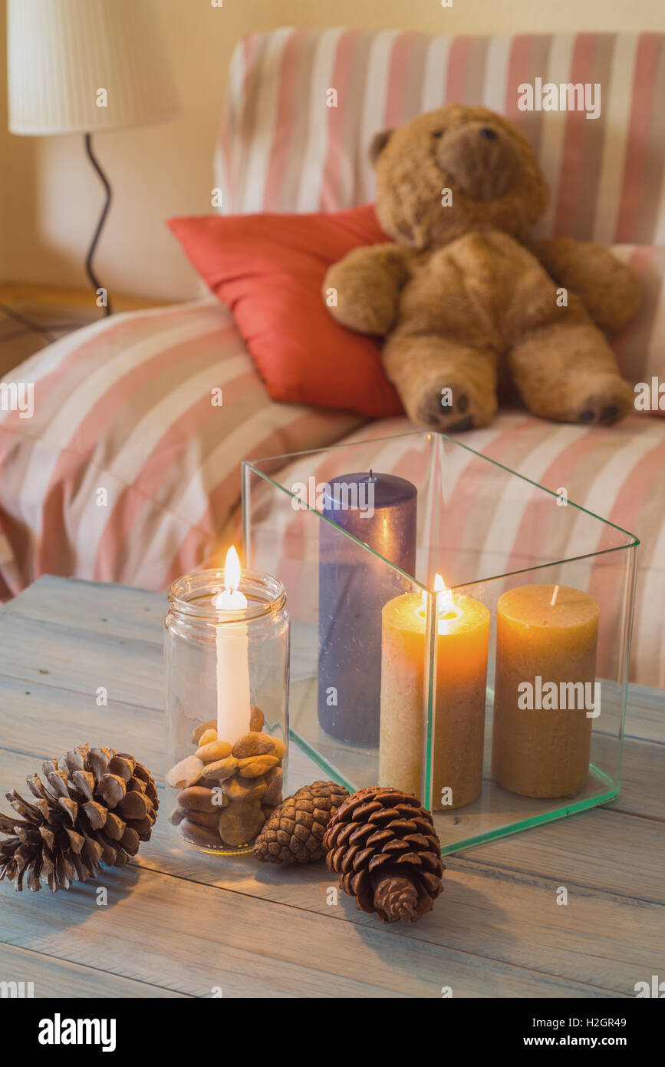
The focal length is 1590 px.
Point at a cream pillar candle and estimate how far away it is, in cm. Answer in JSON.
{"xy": [446, 697], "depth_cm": 86.1}
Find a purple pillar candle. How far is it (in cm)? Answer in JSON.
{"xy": [359, 594], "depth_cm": 91.7}
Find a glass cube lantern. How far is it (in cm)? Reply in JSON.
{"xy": [448, 629], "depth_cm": 85.3}
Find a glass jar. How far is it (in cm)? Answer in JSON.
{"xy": [226, 706], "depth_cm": 86.8}
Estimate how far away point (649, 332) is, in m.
1.709
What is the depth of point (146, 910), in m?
0.826
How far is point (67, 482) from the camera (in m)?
1.497
